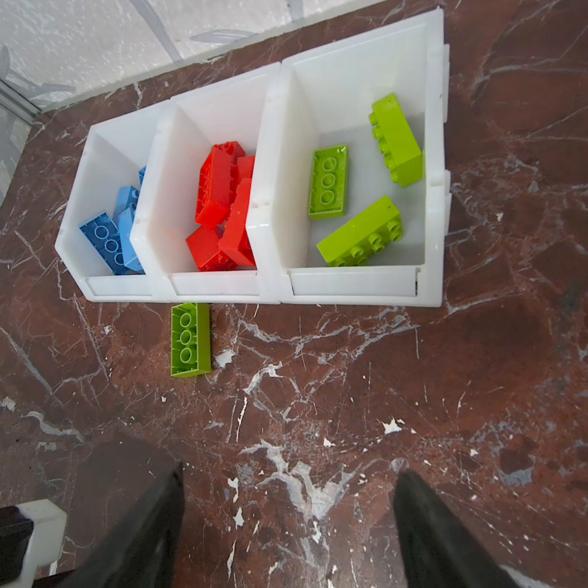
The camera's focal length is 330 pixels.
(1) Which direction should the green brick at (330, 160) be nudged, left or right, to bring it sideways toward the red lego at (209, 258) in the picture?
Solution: left
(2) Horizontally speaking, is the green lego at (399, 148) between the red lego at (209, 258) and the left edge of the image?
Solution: no
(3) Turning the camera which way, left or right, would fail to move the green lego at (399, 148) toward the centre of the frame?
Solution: left
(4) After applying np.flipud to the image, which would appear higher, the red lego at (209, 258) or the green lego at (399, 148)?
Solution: the red lego
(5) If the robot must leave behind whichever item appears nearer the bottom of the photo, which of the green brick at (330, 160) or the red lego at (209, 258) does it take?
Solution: the green brick
